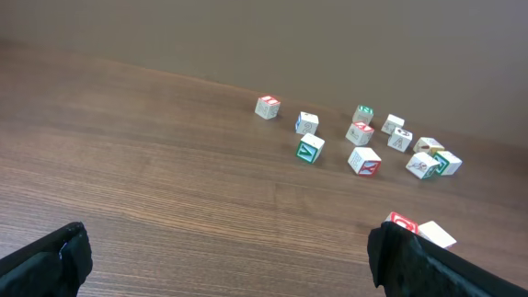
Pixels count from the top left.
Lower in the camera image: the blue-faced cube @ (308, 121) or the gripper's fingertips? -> the gripper's fingertips
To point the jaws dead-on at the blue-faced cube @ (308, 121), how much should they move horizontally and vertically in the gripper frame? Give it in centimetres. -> 12.2 cm to the right, then 13.1 cm down
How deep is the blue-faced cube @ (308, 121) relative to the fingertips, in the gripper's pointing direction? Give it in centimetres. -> approx. 38.3 cm
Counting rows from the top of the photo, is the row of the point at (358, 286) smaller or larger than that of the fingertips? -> larger
